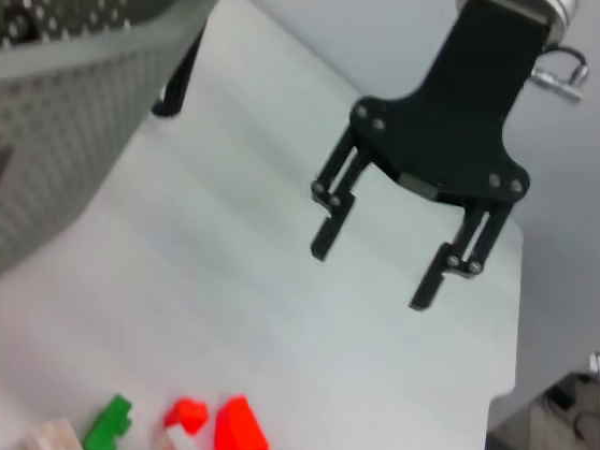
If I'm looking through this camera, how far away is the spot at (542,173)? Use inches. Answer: approx. 34.7 in
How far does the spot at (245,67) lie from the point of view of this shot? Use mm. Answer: approx. 737 mm
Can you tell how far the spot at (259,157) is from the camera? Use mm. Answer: approx. 595 mm
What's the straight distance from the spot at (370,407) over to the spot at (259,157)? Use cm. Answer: approx. 26.1 cm
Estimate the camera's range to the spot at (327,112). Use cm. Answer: approx. 78.7 cm
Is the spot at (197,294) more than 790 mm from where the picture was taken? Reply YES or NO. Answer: NO
